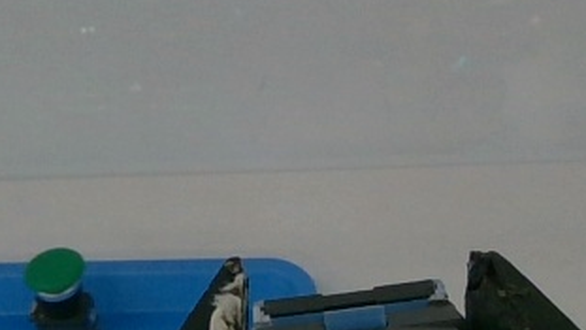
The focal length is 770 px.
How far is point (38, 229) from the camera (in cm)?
64.2
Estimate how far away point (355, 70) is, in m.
0.713
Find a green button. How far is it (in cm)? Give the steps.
Position in the image: (55, 272)
Edges: (35, 292), (77, 250)
Apparent size = √((77 - 35)² + (292 - 250)²) = 59 px
Physical size ≈ 3.6 cm
Distance = focal length × physical size / apparent size = 770 × 3.6 / 59 = 47.0 cm
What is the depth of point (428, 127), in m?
0.730
